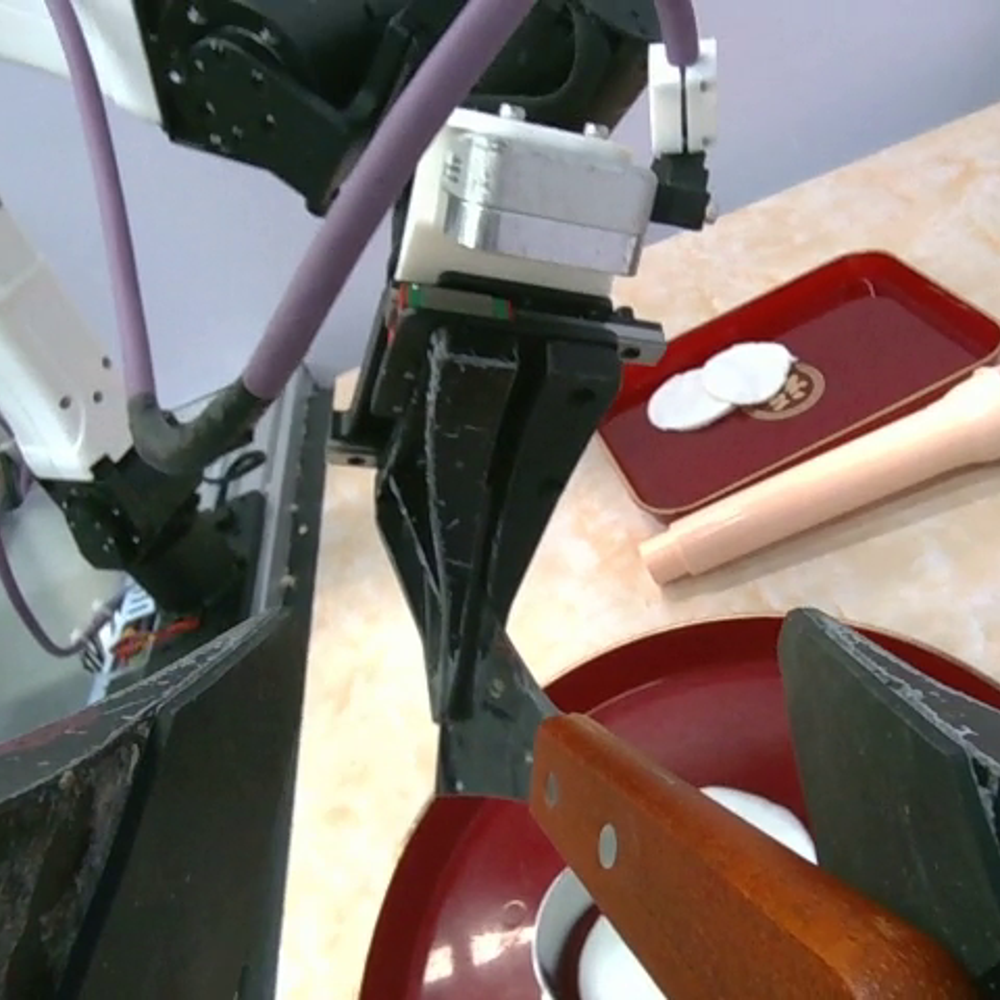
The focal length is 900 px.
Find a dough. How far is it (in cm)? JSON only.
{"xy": [746, 369], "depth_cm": 60.0}
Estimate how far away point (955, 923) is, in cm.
8.3
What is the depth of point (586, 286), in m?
0.238
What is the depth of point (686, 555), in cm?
48.2
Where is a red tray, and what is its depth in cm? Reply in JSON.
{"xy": [888, 338], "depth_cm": 58.3}
